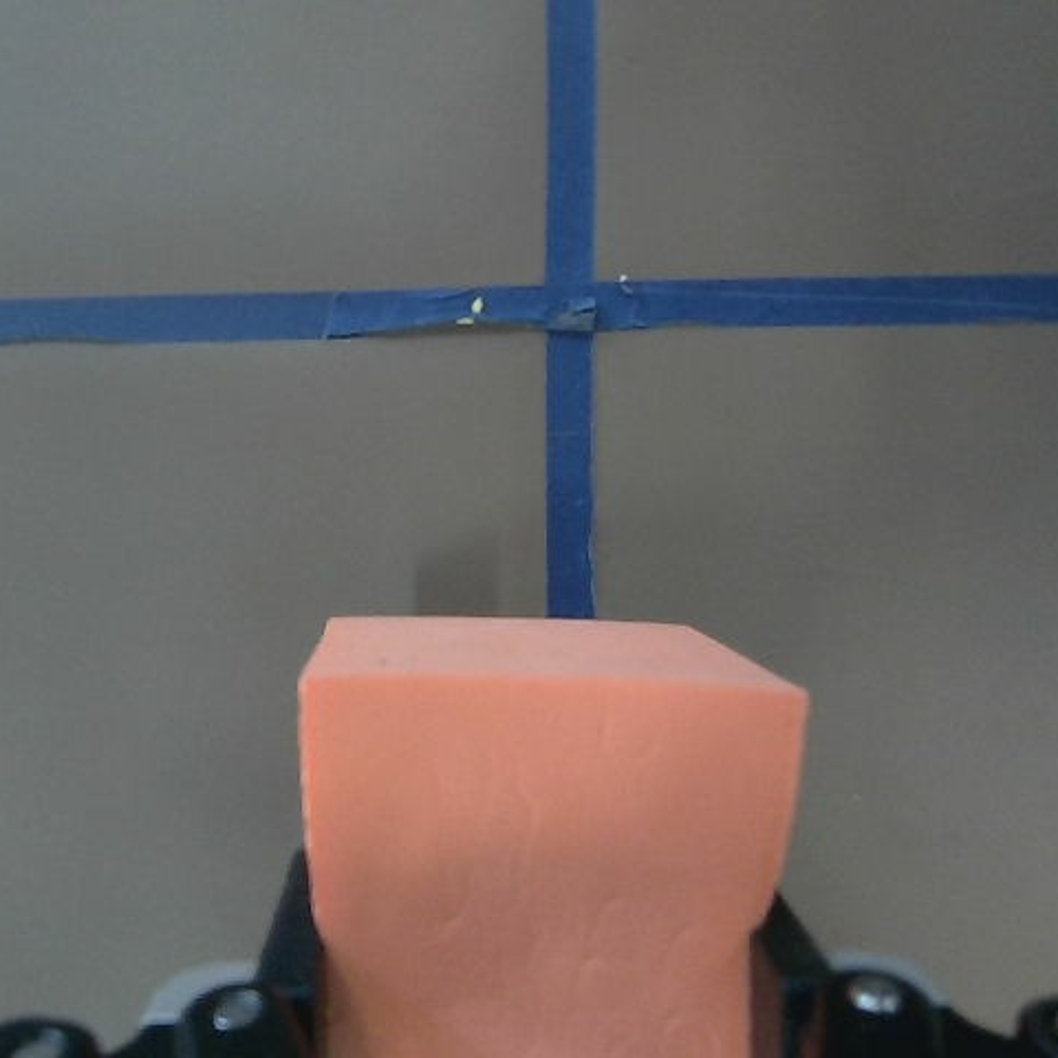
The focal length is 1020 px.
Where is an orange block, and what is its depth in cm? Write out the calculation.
Pixel: (554, 803)
Endpoints: (307, 837), (787, 837)
Size in pixels = 787 - 307 = 480 px
Real size ≈ 5.8 cm
Distance = focal length × real size / size in pixels = 1020 × 5.8 / 480 = 12.3 cm
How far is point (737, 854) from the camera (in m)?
0.123
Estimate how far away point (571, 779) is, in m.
0.122
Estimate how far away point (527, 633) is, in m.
0.170
